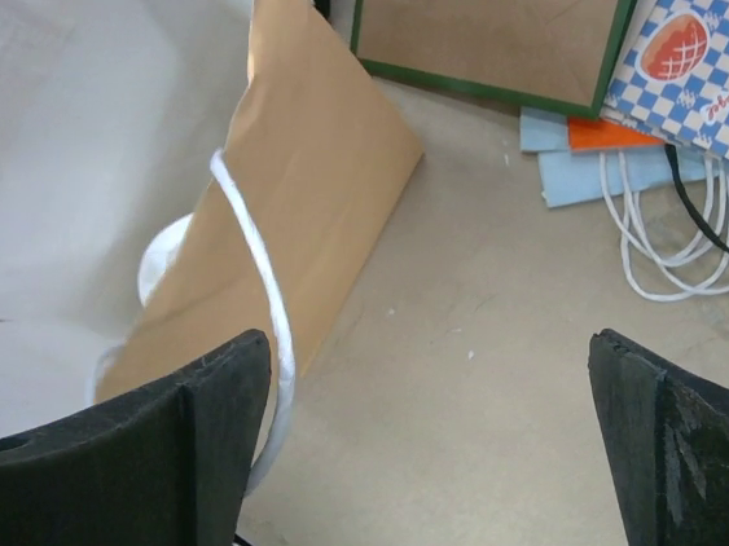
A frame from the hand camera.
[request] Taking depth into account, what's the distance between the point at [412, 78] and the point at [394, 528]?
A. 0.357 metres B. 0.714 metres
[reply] A
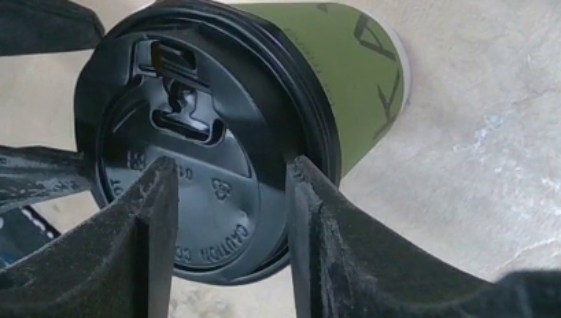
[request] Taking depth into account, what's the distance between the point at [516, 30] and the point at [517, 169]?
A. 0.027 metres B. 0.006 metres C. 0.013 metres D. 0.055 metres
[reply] D
